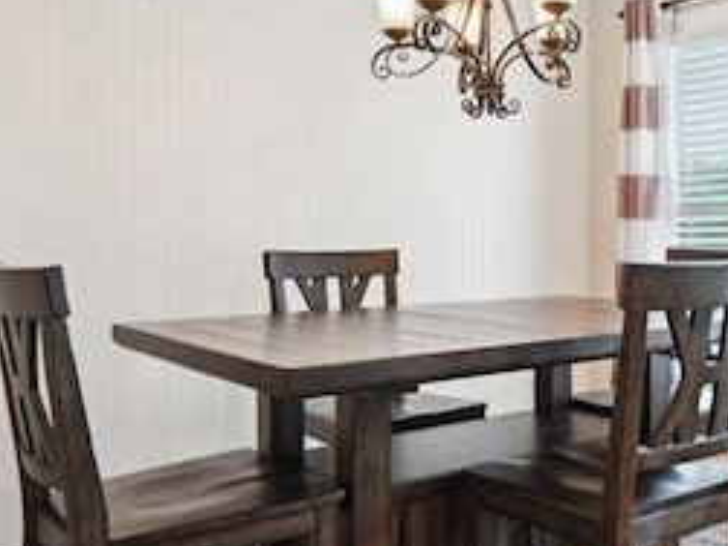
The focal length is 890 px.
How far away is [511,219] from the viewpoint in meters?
3.96

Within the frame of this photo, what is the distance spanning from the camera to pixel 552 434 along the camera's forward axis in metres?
2.20

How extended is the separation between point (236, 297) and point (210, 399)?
1.16 ft

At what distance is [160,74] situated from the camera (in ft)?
10.4

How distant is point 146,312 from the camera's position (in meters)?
3.15

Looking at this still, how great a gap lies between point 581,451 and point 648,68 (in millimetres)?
2181

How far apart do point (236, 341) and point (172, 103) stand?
1.47m

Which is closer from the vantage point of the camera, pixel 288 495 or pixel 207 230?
pixel 288 495

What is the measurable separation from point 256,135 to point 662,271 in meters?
2.09

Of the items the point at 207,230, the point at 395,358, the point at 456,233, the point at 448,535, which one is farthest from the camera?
the point at 456,233

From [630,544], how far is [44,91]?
224cm

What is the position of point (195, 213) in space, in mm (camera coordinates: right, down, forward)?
(-532, -202, 3221)

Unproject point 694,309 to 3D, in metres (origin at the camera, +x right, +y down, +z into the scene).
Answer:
(0.61, 0.07, 1.57)

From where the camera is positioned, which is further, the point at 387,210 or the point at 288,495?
the point at 387,210

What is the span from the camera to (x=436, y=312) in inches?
100

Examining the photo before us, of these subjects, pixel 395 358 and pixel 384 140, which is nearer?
pixel 395 358

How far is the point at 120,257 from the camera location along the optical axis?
10.2 ft

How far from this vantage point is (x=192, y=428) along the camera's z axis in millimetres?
3244

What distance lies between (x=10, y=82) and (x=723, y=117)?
99.1 inches

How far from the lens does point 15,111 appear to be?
116 inches

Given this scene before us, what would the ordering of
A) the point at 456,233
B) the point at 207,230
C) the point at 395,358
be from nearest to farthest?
the point at 395,358 < the point at 207,230 < the point at 456,233

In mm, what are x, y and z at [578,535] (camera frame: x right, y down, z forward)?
(414, 507, 1687)

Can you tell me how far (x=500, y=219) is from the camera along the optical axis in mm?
3928
